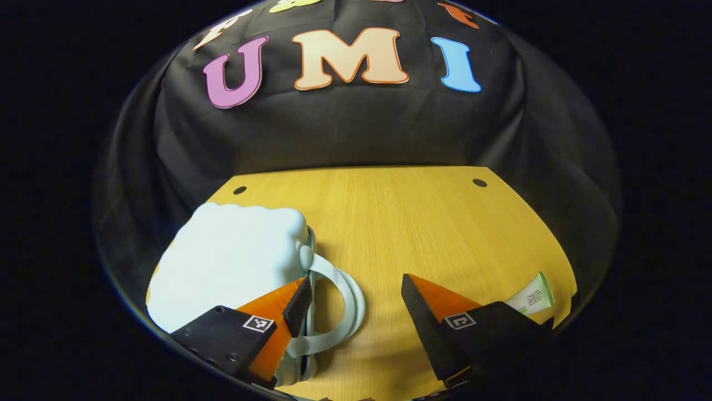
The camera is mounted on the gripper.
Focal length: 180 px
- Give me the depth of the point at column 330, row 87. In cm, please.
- 41.5 cm.
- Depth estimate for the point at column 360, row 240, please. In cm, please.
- 35.1 cm.
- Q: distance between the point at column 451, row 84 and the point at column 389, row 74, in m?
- Around 0.212 m, point to point.
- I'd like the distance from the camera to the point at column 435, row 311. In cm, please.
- 8.0 cm, roughly.
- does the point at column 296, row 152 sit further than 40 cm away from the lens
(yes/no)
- Yes.
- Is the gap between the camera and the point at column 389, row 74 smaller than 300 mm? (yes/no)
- No.
